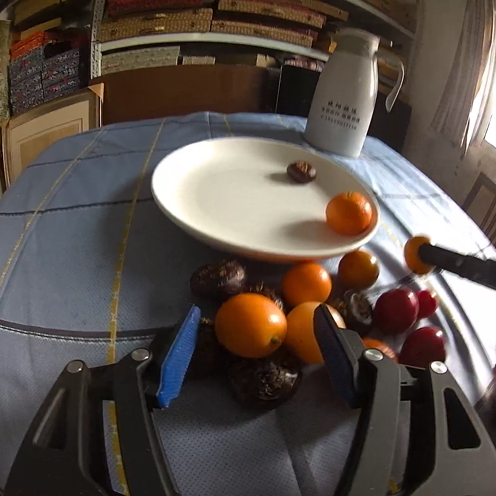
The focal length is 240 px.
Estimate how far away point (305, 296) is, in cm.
15.9
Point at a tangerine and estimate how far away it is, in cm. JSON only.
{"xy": [348, 212], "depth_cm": 21.1}
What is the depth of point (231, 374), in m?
0.121
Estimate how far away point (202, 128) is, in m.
0.459
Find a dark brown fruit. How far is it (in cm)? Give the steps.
Position in the image: (301, 171)
Edges: (286, 170), (316, 174)
Span in the image = sqrt((316 - 286)^2 + (174 - 170)^2) = 30 px
Actual span: about 4.1 cm
Depth = focal length * actual span / span in the image = 240 * 4.1 / 30 = 32.8 cm
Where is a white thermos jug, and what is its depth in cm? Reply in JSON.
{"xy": [343, 102], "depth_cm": 37.8}
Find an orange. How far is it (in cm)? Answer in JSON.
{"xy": [250, 324], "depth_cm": 11.2}
